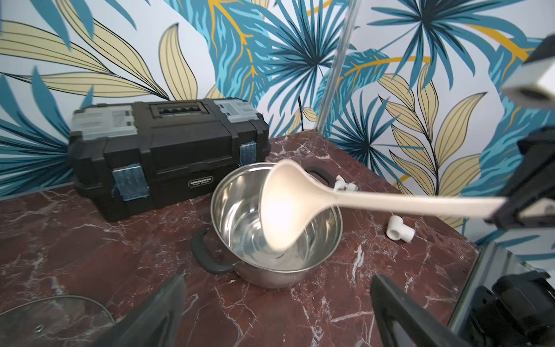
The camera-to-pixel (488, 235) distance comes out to 0.60 m.
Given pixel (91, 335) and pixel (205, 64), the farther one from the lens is pixel (205, 64).
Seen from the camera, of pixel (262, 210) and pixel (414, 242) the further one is pixel (414, 242).
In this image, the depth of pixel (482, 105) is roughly 0.53 m.
